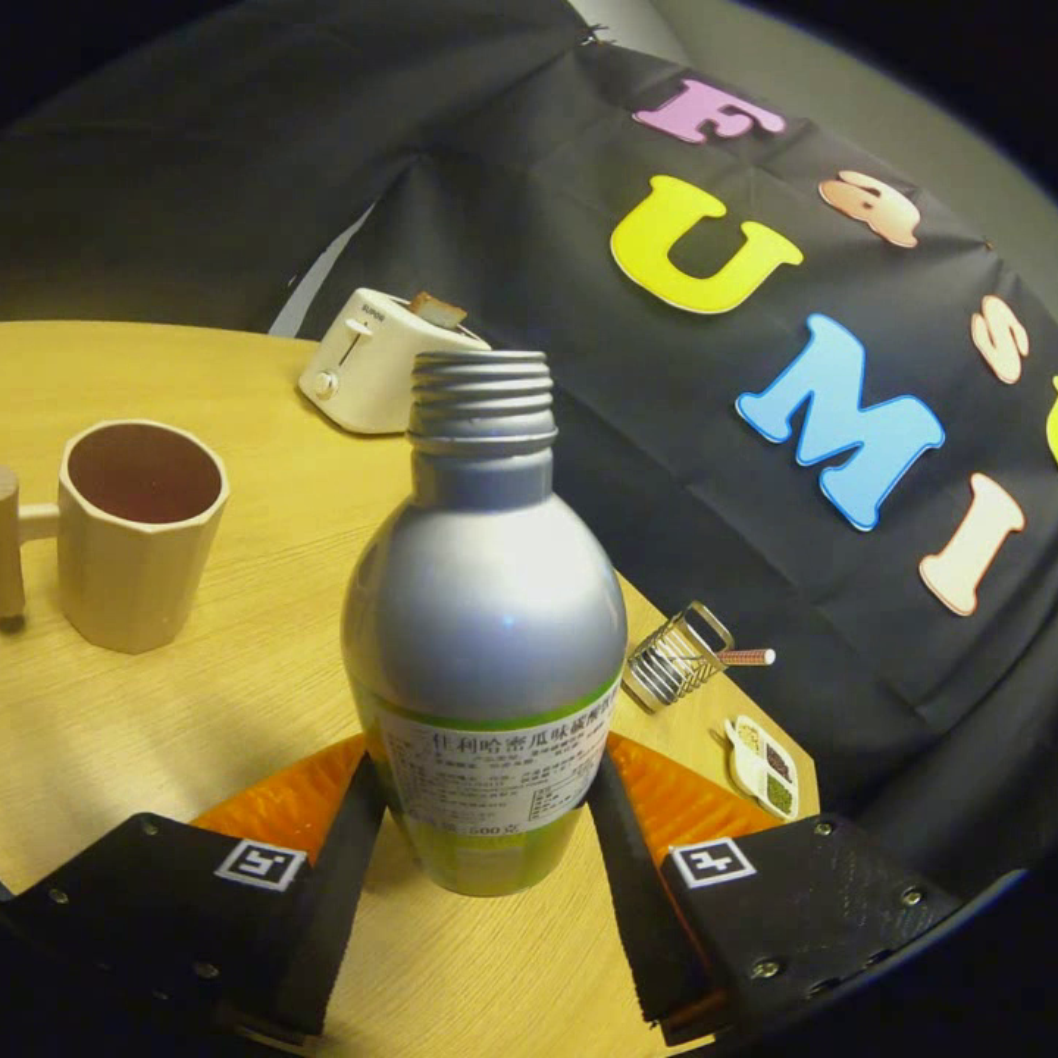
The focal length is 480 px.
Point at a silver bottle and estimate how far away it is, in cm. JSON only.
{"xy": [481, 617], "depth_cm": 7.9}
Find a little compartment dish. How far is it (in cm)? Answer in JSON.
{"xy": [764, 764], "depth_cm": 44.4}
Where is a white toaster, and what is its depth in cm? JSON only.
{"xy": [378, 360], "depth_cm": 49.0}
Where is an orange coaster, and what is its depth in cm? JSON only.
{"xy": [275, 805], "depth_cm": 9.3}
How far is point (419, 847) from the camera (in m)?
0.119
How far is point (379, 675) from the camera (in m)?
0.086
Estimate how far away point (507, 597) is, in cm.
8.0
